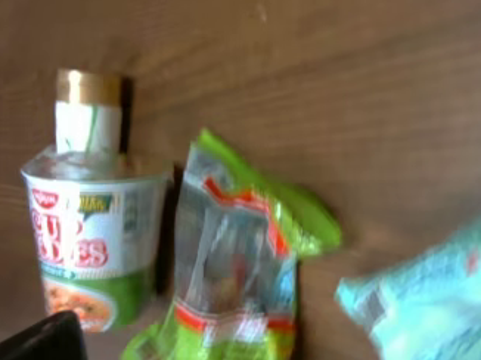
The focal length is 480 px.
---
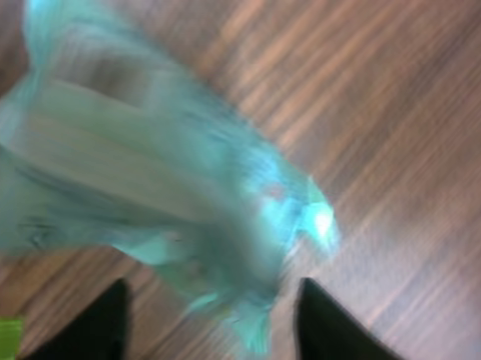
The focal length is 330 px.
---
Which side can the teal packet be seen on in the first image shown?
Right.
